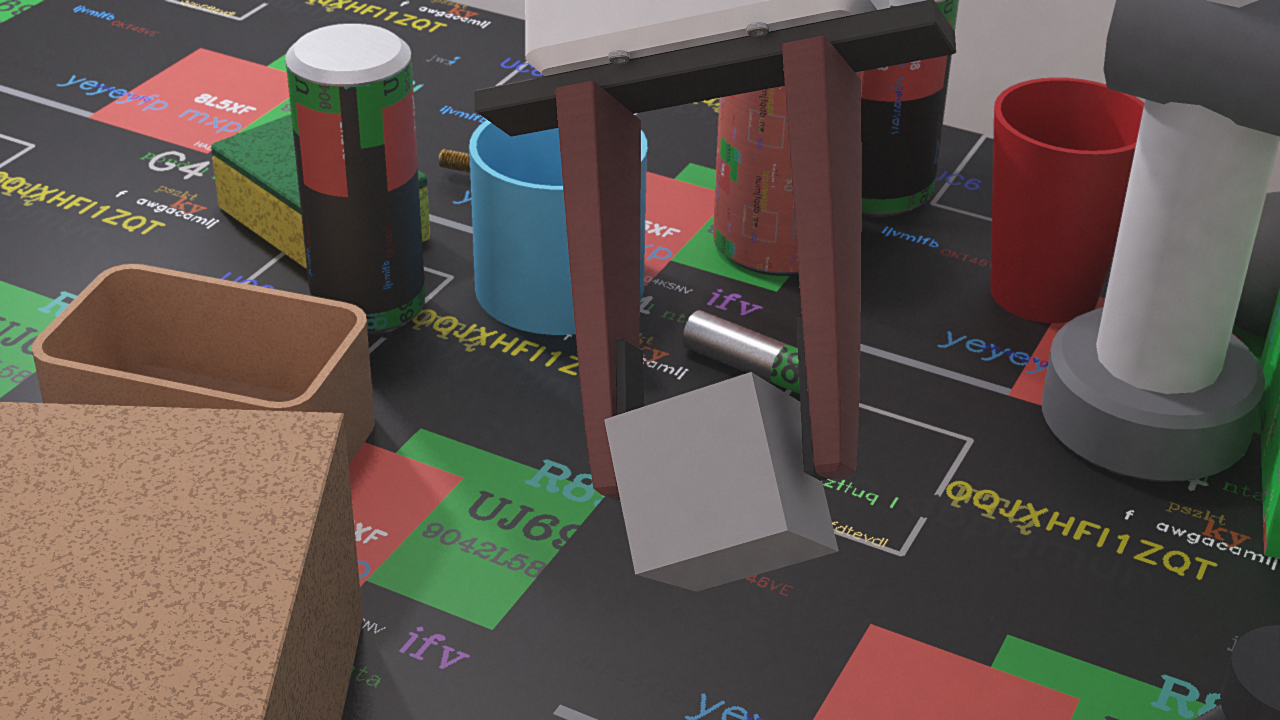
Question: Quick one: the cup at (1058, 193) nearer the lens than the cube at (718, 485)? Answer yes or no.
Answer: no

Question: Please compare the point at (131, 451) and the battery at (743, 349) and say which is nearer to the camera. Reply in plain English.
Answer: The point at (131, 451) and the battery at (743, 349) differ in depth, and the closer of them is the point at (131, 451).

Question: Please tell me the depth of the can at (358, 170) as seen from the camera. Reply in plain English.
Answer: The image puts the can at (358, 170) at a depth of 790 millimetres.

